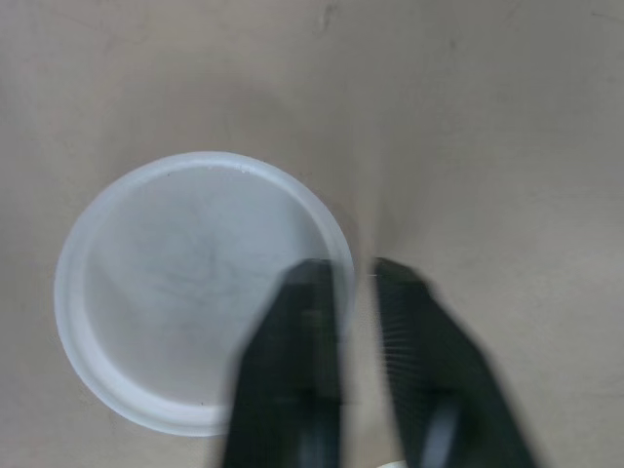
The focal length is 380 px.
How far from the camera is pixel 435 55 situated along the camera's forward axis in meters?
0.110

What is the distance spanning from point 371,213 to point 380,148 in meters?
0.019

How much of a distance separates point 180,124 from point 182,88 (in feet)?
0.035

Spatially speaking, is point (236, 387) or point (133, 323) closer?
point (236, 387)

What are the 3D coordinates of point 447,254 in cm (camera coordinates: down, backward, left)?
(0.6, -11.2, -3.9)

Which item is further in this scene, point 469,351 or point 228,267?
point 228,267

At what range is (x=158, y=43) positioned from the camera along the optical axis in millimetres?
111

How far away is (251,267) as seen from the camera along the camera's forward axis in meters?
0.097

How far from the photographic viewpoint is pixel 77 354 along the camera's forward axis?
0.291 feet

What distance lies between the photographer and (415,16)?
0.109m

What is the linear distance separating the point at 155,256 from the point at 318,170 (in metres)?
0.050

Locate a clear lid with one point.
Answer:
(186,283)

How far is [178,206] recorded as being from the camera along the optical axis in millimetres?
91

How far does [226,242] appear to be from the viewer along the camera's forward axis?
96mm

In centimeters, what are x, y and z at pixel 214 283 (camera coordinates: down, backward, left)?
(1.2, -9.8, 2.6)

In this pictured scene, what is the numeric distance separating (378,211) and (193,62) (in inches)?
2.73

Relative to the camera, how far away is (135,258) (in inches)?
3.64
